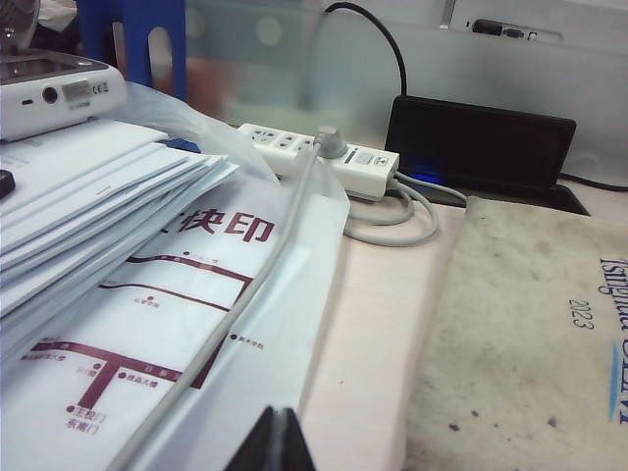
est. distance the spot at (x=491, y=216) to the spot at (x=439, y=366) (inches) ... 7.7
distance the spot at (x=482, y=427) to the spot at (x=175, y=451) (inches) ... 6.5
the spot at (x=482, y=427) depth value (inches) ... 10.0
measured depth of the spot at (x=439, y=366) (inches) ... 11.2
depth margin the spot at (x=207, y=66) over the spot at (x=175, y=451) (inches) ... 16.0
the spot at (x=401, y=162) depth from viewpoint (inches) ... 23.7
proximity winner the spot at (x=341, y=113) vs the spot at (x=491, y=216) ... spot at (x=491, y=216)
